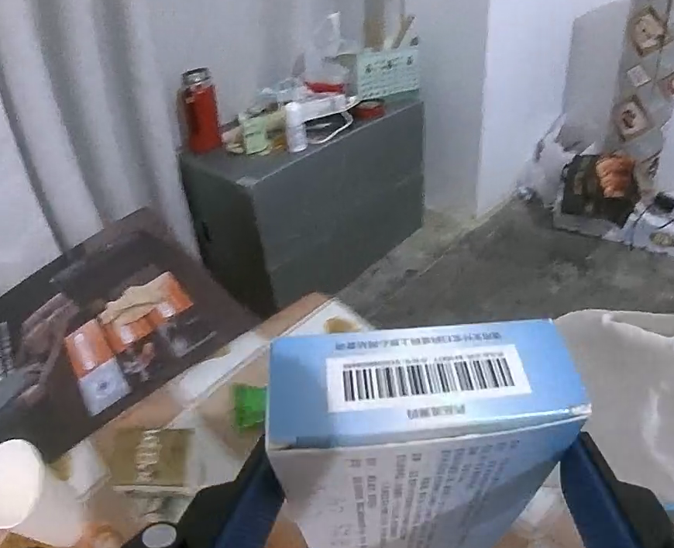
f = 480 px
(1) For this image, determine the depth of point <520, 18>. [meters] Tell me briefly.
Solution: 1.13 m or so.
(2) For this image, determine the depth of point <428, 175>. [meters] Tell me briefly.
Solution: 1.43 m or so.
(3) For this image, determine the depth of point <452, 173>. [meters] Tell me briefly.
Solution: 1.37 m or so.
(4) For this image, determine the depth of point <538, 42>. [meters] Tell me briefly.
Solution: 1.25 m or so.
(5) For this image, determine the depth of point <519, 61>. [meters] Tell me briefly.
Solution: 1.22 m or so.
